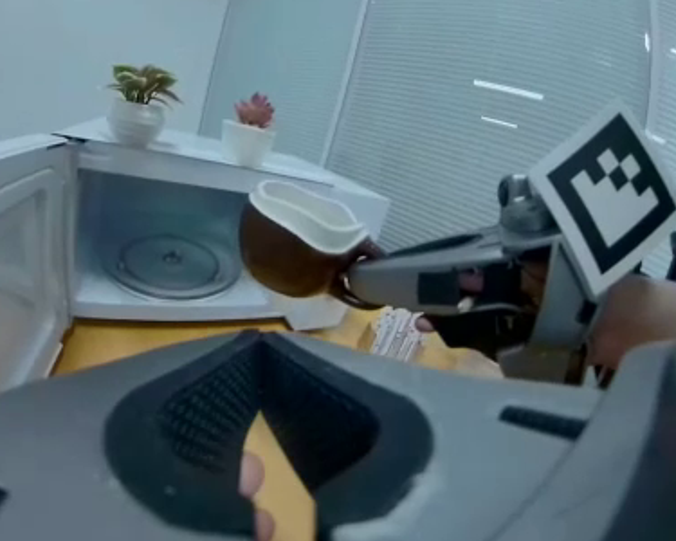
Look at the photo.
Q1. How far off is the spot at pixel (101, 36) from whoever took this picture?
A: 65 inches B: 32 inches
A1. B

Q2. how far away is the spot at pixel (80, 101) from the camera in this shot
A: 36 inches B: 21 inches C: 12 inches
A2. A

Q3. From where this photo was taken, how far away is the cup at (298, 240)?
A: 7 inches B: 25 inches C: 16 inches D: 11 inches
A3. A

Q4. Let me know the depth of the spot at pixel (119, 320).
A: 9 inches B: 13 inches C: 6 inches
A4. B

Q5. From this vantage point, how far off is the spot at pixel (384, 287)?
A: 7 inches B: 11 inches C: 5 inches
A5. A

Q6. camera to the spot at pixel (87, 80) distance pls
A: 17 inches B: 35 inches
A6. B

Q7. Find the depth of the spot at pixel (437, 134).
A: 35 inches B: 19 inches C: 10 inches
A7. A

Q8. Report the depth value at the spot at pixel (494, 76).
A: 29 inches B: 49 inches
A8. A

